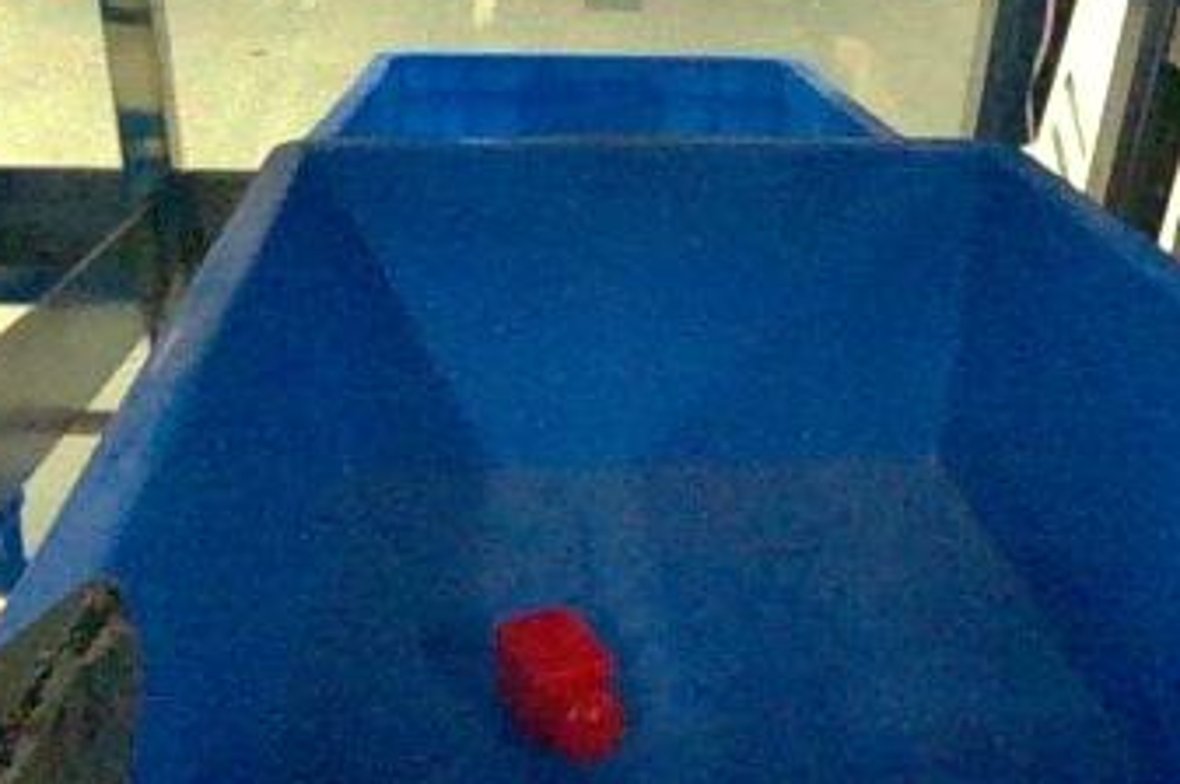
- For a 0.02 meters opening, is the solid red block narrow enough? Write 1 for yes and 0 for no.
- 0
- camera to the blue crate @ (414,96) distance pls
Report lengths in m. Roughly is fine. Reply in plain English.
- The camera is separated from the blue crate @ (414,96) by 1.07 meters.
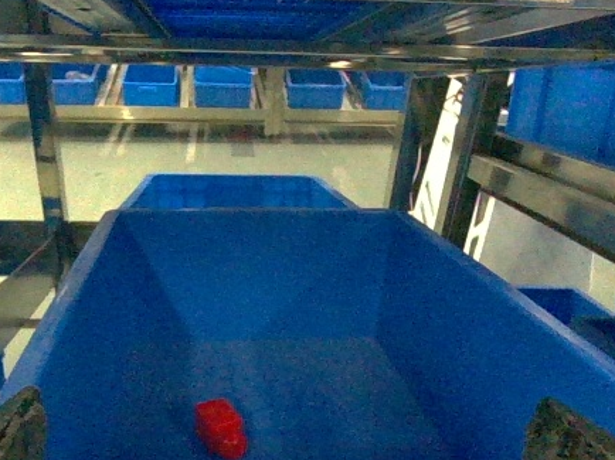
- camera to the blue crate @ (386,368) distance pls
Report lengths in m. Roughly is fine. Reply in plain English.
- The camera is separated from the blue crate @ (386,368) by 0.66 meters.
